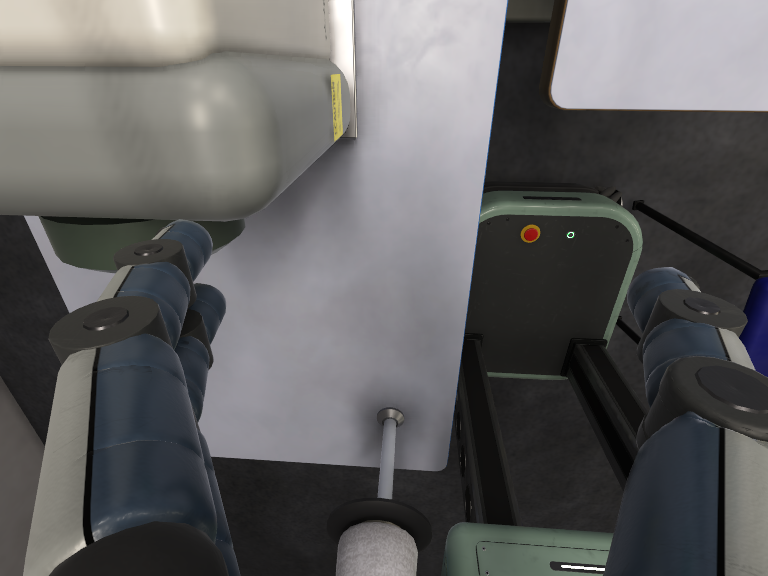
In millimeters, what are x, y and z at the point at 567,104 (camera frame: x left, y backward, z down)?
(-183, -389, -183)

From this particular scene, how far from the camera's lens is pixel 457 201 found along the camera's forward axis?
0.45 meters

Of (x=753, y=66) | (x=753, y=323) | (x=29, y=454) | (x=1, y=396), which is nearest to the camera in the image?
(x=753, y=66)

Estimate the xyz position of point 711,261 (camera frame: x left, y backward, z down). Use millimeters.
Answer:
(-1050, -1251, -85)

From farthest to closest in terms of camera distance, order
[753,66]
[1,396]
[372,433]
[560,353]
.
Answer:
[1,396] → [560,353] → [372,433] → [753,66]

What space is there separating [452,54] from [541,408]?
155.0 cm

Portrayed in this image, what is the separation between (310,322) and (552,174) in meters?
0.94

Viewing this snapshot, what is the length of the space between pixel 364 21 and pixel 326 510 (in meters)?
2.26

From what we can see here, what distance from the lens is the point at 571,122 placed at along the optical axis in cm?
108.2

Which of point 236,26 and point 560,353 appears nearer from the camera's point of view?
point 236,26

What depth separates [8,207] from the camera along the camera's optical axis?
7.15 inches

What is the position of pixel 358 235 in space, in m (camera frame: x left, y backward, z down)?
(0.031, -0.474, -0.064)

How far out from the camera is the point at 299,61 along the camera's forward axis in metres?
0.25

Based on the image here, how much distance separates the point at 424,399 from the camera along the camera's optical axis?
0.60 m

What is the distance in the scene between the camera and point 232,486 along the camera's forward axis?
2.04 meters

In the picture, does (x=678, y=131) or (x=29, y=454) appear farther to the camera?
(x=29, y=454)

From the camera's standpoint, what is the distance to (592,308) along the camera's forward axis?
1070 millimetres

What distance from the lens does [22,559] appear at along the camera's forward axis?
1.88 m

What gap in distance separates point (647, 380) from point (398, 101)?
37.8 cm

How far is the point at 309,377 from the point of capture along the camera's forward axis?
0.59 meters

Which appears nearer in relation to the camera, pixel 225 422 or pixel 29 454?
pixel 225 422

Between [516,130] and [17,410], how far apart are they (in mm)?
2438

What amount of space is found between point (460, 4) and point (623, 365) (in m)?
1.50
